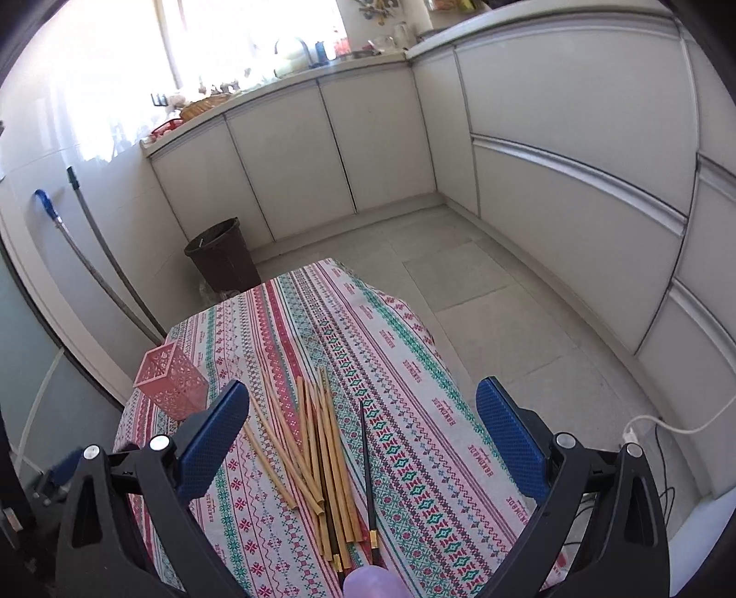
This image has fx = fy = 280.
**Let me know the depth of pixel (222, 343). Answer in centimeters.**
48.0 cm

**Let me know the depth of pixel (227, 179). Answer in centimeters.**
104.2 cm

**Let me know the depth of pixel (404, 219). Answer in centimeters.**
129.9 cm

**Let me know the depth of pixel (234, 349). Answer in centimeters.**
45.7 cm

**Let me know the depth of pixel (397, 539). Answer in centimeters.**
19.7 cm

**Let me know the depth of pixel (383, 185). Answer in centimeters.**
121.2 cm

